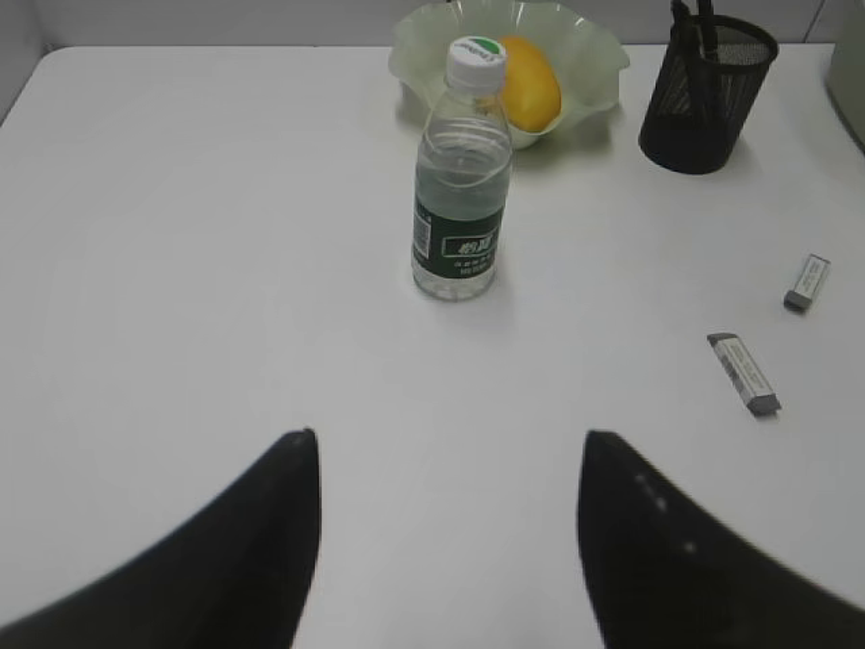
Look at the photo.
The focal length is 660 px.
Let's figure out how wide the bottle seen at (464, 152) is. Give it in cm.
5.5 cm
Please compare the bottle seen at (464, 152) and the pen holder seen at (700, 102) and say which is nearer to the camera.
The bottle
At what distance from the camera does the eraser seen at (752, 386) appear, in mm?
415 mm
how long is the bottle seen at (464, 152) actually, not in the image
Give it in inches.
6.7 in
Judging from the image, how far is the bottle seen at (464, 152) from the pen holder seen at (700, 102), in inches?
9.8 in
